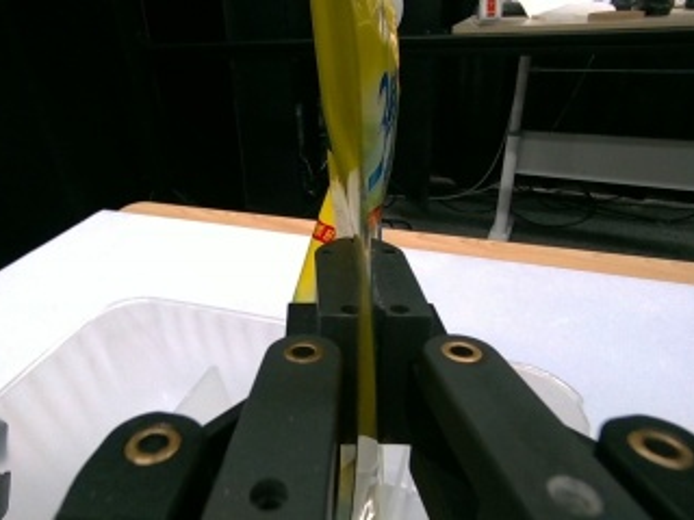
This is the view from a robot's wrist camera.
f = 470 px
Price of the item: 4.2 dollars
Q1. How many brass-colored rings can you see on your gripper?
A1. Four brass-colored rings.

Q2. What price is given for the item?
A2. 4.2 dollars

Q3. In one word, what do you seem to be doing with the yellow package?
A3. Holding

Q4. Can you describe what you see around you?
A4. Your black gripper is holding a shiny yellow package upright over a white tabletop with a wooden edge. A clear plastic container sits on the left, with another clear rounded item partly hidden on the right. Behind the table there is a dark area with another desk and some cables on the floor.

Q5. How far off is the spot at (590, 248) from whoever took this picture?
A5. 65 in from the camera.

